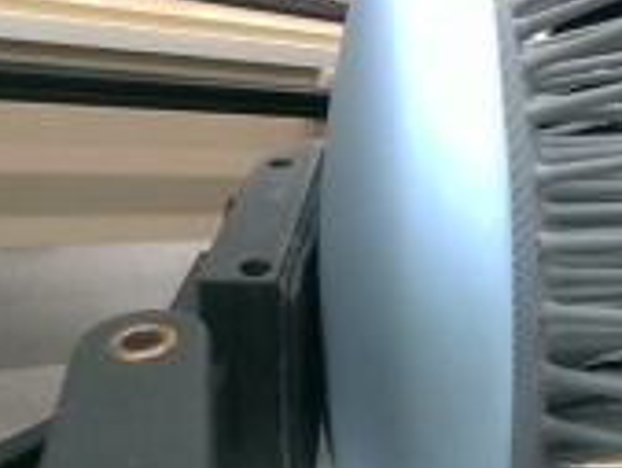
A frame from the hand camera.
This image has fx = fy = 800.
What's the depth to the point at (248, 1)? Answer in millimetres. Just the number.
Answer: 1495
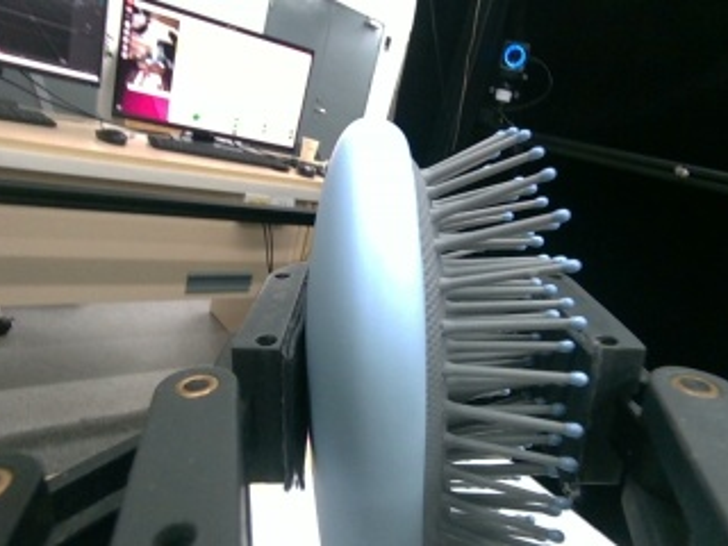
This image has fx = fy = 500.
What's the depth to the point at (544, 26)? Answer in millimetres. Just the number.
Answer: 1338
